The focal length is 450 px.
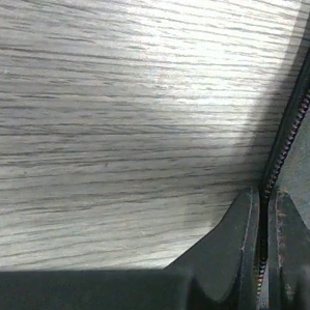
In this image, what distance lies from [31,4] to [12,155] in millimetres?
35

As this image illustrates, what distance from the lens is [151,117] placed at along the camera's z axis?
123 millimetres

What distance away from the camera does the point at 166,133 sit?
0.416 feet

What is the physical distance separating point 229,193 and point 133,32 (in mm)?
62

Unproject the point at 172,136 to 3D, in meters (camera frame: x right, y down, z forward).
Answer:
(0.005, -0.005, 0.128)

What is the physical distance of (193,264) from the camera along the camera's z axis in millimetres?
85

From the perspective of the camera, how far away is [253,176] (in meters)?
0.15

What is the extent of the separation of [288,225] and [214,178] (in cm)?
4.0

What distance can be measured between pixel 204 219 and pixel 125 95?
0.05 metres

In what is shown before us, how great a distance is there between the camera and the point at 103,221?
132 mm

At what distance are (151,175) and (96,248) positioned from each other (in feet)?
0.09

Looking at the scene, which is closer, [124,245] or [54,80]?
[54,80]

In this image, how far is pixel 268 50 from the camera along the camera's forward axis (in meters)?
0.13

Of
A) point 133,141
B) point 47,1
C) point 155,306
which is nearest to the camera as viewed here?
point 155,306

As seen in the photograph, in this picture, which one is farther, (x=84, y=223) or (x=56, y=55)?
(x=84, y=223)

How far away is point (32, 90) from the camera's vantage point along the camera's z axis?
10.9 centimetres

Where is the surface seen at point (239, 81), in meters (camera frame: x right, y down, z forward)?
(0.025, -0.021, 0.128)

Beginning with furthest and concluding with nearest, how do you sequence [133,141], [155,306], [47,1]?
[133,141], [47,1], [155,306]

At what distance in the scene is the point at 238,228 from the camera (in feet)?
0.35

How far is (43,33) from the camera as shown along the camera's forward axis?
10.5cm

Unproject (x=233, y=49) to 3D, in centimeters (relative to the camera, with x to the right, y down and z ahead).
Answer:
(2.2, -2.9, 12.3)

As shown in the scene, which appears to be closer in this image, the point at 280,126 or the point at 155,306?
the point at 155,306
